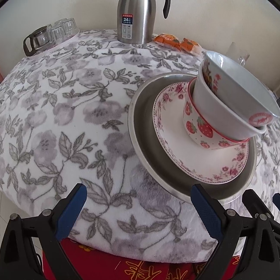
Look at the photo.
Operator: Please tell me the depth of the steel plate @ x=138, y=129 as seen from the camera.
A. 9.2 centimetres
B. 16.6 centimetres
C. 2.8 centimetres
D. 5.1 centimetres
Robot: B
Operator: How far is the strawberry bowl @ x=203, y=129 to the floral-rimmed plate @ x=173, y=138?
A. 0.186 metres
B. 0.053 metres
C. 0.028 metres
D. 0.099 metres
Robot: B
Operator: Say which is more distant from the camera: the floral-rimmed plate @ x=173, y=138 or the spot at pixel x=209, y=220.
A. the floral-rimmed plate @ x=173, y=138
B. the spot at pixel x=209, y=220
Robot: A
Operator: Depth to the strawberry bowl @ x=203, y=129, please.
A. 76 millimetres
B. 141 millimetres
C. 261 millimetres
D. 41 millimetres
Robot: B
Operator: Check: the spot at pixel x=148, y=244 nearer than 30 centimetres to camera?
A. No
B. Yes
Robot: B
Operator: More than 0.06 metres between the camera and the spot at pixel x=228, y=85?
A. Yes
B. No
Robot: A
